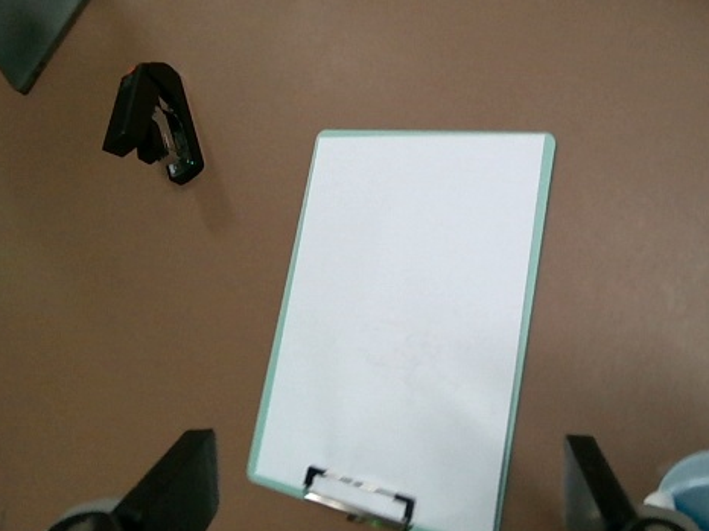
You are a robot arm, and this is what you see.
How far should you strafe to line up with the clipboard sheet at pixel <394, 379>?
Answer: Left: 1.7 centimetres
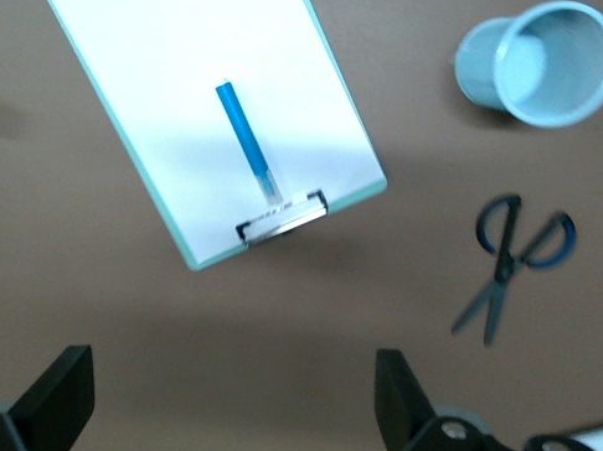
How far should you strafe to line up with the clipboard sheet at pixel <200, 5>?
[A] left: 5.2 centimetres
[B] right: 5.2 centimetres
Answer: A
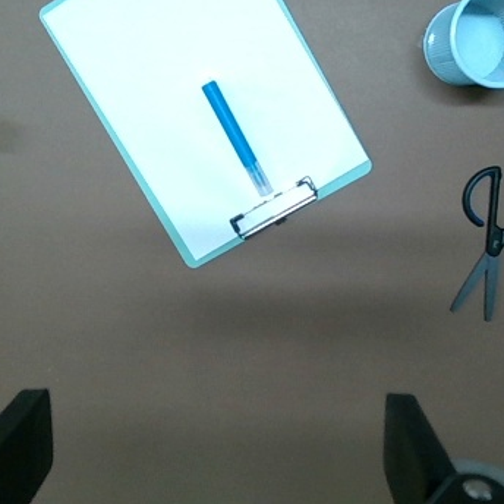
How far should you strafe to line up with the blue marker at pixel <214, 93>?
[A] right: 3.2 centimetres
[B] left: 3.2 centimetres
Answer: B
